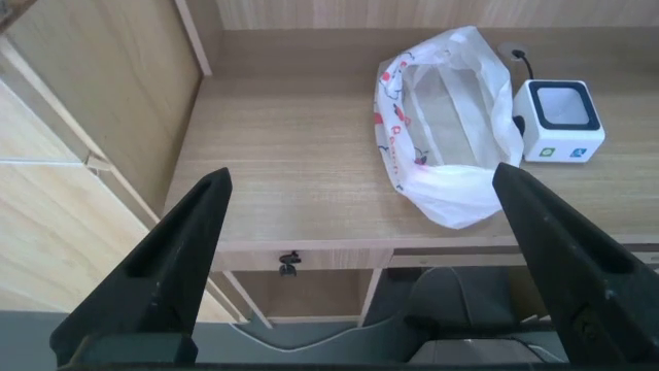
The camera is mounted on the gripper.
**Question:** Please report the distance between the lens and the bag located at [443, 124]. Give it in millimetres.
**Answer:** 554 millimeters.

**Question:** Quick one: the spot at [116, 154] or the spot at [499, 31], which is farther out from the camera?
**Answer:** The spot at [499, 31].

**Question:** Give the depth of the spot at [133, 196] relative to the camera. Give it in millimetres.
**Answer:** 457 millimeters.

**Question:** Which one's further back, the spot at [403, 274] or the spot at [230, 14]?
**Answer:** The spot at [403, 274].

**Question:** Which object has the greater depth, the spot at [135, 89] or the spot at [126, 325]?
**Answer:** The spot at [135, 89].

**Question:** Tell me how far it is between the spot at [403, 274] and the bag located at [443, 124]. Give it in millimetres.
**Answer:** 716 millimeters.

